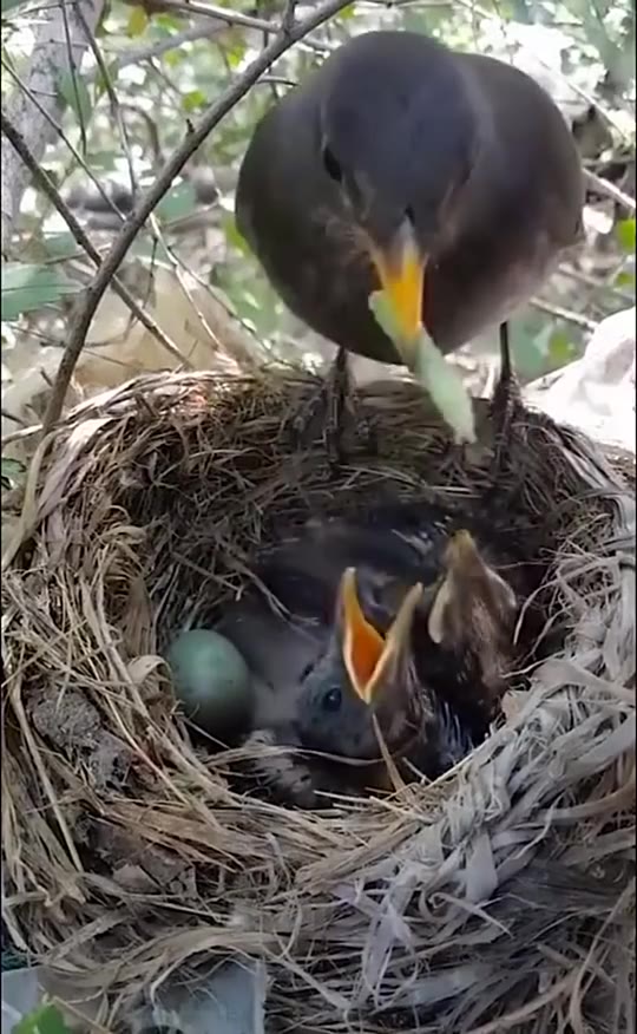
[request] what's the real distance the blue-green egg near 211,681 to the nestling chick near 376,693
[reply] Roughly 4.9 centimetres
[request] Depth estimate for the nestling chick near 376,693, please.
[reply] Roughly 57.7 centimetres
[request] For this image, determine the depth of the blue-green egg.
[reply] Roughly 60.1 centimetres
